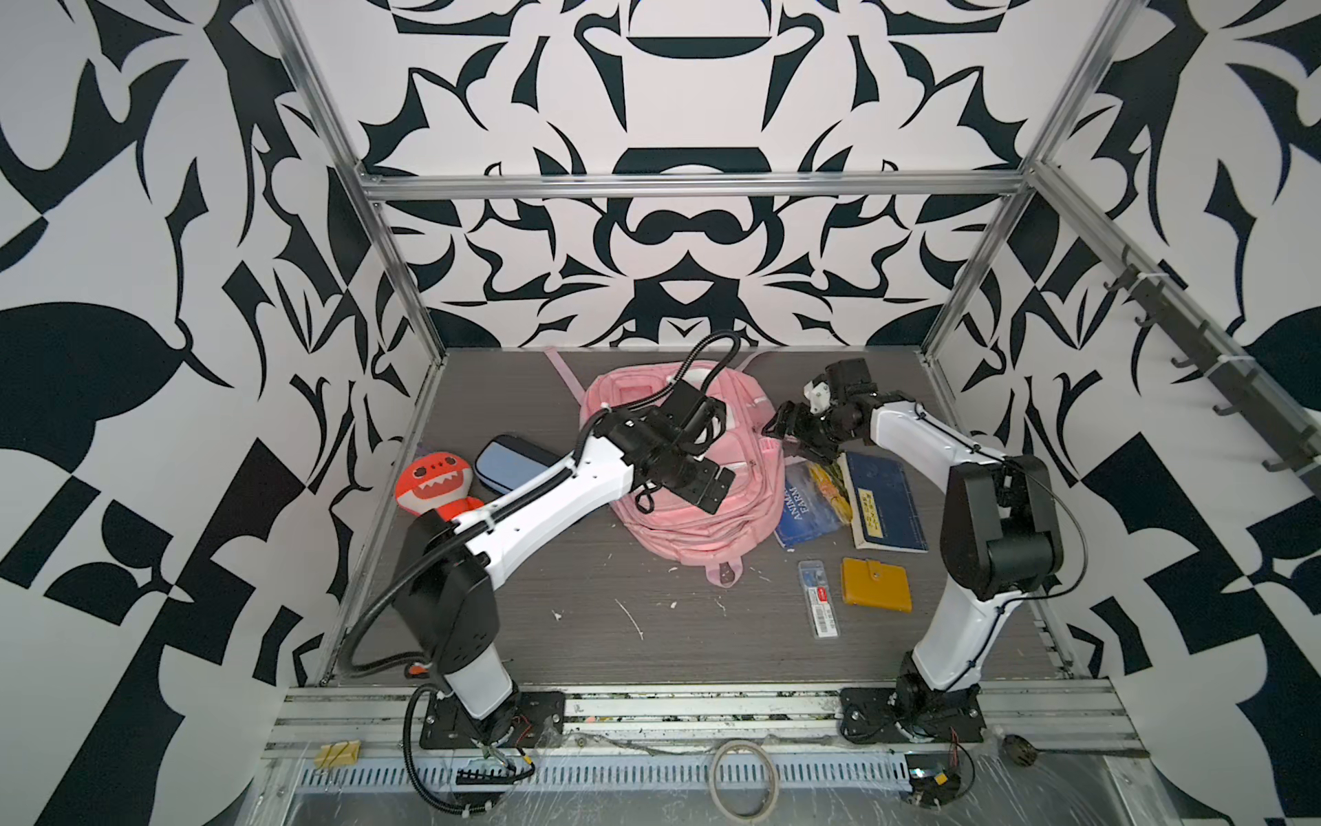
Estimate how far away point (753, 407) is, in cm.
109.1
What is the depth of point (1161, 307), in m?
0.666
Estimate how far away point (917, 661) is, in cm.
66.5
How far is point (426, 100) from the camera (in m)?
0.857
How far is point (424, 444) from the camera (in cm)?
109.5
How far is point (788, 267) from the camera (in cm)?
112.3
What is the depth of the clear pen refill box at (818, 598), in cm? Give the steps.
True span ~ 12.7 cm
Opposite edges: (809, 559), (828, 638)
Span in the image = sqrt((828 - 809)**2 + (638 - 559)**2) = 81 px
Focal length ~ 520 px
Distance = focal length * true span / span in the image = 520 * 12.7 / 81 = 81.5 cm
